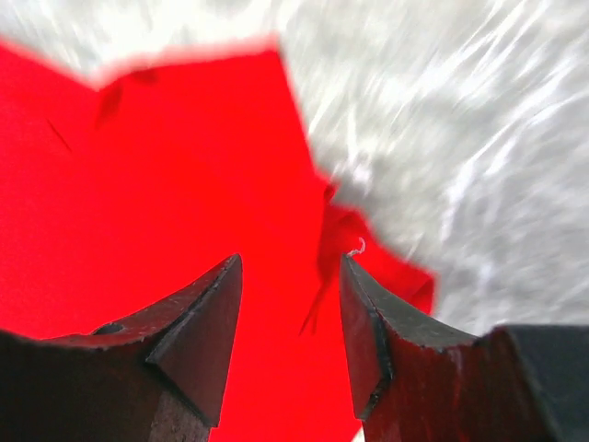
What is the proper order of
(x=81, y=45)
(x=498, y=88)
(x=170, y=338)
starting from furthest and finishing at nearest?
(x=81, y=45), (x=498, y=88), (x=170, y=338)

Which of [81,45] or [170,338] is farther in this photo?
[81,45]

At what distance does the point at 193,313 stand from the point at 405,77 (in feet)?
0.61

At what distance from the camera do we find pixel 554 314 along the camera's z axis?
221 mm

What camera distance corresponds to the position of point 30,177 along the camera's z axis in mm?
239

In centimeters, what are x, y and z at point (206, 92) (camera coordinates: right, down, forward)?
(-5.7, -7.6, 21.8)

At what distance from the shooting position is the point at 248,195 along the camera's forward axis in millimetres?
219

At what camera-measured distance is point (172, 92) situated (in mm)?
219

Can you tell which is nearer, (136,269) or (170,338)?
(170,338)

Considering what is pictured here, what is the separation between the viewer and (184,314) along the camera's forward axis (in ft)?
0.28

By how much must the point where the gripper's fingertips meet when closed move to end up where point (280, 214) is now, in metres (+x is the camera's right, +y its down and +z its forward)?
(-0.008, -0.021, 0.070)

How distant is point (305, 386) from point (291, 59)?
0.20 metres

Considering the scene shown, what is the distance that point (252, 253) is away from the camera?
224mm

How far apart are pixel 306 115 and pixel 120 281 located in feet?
0.54

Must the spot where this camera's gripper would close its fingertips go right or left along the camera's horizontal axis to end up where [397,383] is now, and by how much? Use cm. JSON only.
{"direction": "right", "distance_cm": 2.1}

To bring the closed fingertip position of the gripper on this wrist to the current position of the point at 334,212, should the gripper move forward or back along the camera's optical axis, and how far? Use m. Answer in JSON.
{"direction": "forward", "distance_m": 0.072}

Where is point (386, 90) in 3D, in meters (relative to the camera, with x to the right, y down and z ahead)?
(0.051, -0.076, 0.215)

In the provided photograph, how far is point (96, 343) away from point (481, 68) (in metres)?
0.23

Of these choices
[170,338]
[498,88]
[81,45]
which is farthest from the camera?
[81,45]

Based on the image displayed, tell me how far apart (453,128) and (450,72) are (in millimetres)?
32

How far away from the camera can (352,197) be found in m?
0.22

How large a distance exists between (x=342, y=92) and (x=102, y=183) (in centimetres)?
16.2

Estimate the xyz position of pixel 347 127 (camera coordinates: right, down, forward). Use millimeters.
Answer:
(28, -55, 220)

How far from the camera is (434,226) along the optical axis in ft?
0.73

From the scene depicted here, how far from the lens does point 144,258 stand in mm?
236

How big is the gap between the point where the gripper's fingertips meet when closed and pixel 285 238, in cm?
7.1
